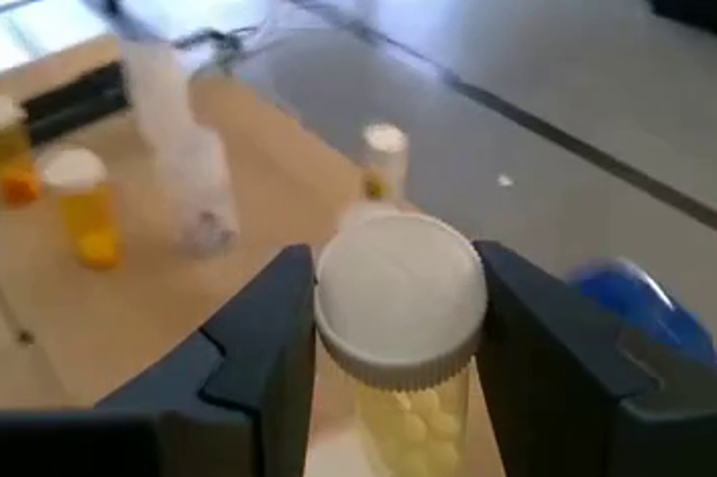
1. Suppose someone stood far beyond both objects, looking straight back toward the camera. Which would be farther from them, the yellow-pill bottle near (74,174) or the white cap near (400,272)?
the white cap
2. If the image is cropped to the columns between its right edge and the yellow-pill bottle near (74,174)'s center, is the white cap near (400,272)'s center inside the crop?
yes
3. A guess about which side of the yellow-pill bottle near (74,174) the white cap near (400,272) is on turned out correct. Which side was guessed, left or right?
right
